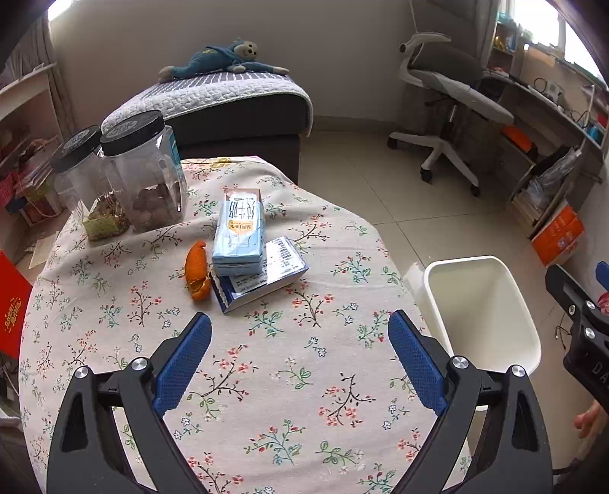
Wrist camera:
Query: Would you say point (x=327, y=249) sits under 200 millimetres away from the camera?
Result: no
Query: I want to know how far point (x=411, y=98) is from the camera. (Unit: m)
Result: 1.035 metres
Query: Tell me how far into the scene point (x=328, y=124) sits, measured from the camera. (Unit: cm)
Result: 116.6 centimetres
